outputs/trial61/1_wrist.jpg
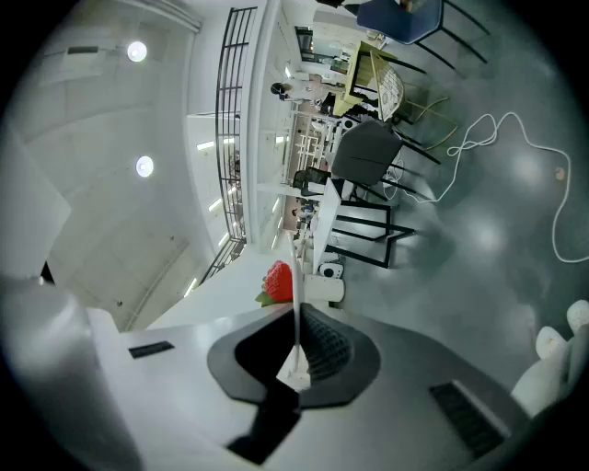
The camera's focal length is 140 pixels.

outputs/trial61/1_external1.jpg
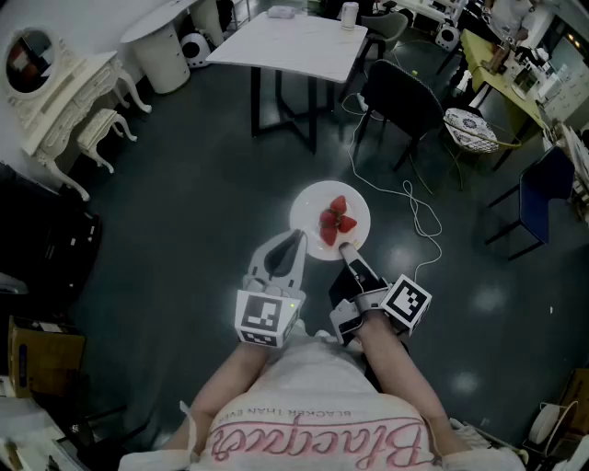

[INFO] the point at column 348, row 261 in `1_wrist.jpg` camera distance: 7.7 ft
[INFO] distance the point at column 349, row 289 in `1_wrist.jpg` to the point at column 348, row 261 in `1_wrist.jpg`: 1.7 ft
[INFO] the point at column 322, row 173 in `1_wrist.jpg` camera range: 6.7 ft
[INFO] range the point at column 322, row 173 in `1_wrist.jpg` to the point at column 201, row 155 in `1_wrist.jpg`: 20.0 ft
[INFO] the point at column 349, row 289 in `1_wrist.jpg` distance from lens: 6.7 ft
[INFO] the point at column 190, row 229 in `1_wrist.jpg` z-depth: 18.0 ft
